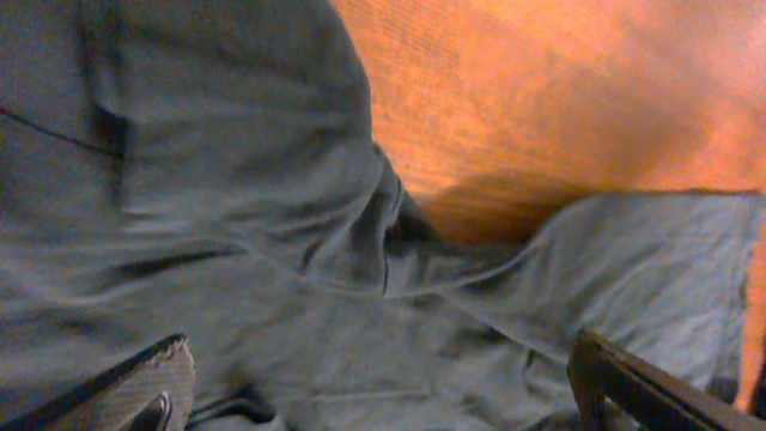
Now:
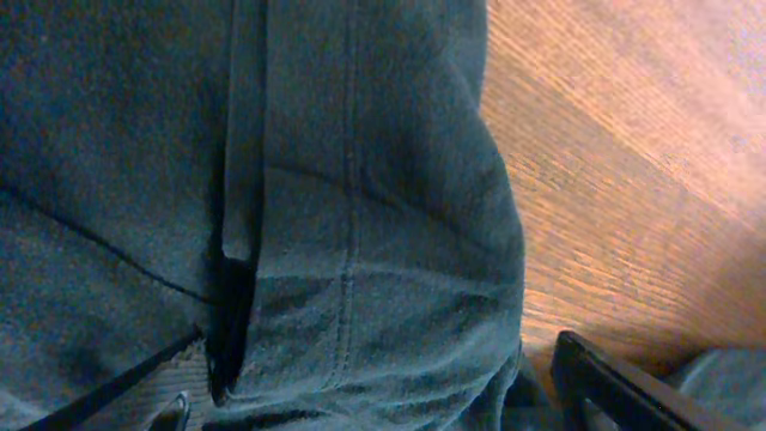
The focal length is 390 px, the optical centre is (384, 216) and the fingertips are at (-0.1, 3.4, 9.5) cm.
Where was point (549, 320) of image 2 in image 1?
[434, 172]
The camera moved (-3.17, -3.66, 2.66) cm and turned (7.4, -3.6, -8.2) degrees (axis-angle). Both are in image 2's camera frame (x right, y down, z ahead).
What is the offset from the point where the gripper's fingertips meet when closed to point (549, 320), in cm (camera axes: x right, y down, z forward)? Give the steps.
Same point in image 1: (434, 172)
Lens distortion: small
Without the rotation = (434, 172) rotated by (-7.4, 3.6, 8.2) degrees = (461, 232)
Parallax in x = 461 - 549 = -88 px
Pixels from centre = 461 - 384 = 77 px
Depth = (focal length * move right - pixels from centre * move ahead) / parallax = (390 * (-3.17) - 77 * 2.66) / (-88) = (-1236.3 - 204.82) / (-88) = -1441.12 / (-88) = 16.4 cm
Right of the camera = (x - centre x) * depth / focal length = (549 - 384) * 16.4 / 390 = 6.9 cm
Down from the camera = (y - centre y) * depth / focal length = (320 - 216) * 16.4 / 390 = 4.4 cm
From the fingertips = (right, down, depth) - fingertips = (6.9, 4.4, 16.4) - (-0.1, 3.4, 9.5) = (7.0, 1.0, 6.9) cm
Would closing now pinch that exact spot? no
